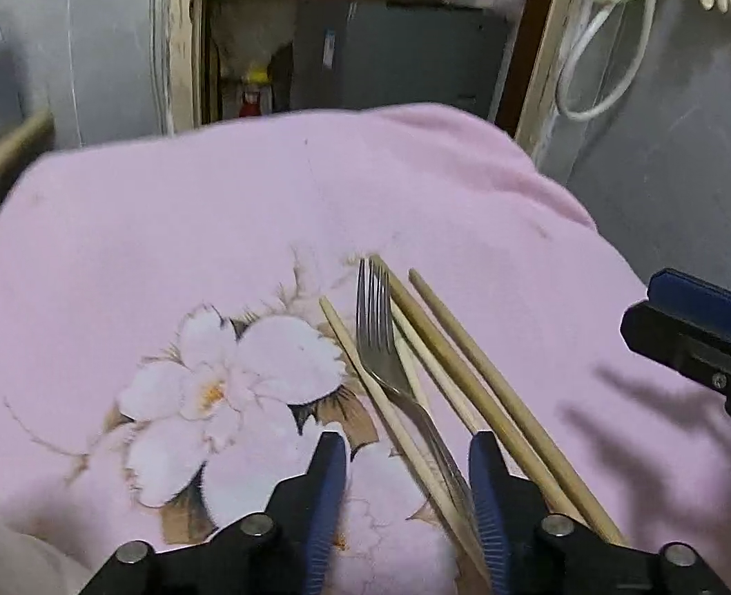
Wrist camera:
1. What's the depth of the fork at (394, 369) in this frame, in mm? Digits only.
184
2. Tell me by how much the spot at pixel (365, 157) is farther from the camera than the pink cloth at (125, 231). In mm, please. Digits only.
89
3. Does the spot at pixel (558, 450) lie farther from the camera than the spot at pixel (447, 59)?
No.
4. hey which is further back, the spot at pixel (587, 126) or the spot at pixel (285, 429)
spot at pixel (587, 126)
